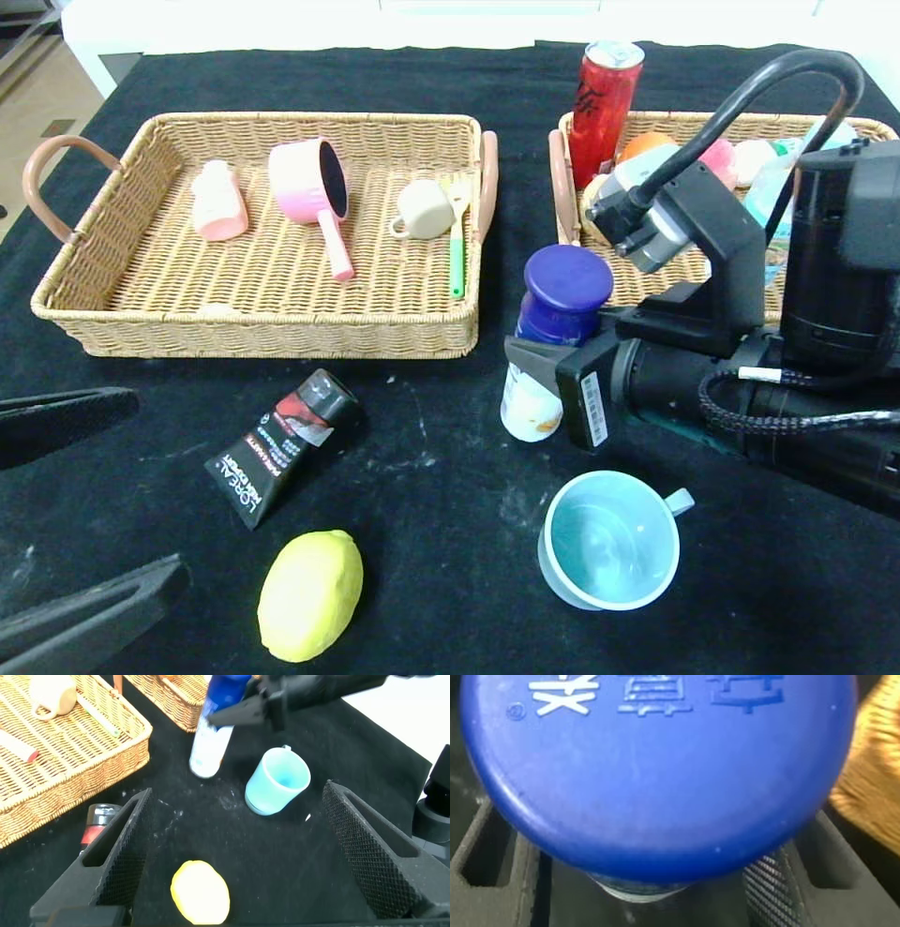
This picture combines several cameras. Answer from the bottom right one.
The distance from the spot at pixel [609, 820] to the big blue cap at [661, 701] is 19 mm.
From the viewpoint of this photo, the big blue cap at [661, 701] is 68 mm away.
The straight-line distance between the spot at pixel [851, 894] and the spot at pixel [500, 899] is 60 mm.
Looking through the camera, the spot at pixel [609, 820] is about 63 mm away.
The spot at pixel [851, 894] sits 86 mm from the camera.
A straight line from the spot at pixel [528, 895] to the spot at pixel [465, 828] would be 185 mm long.
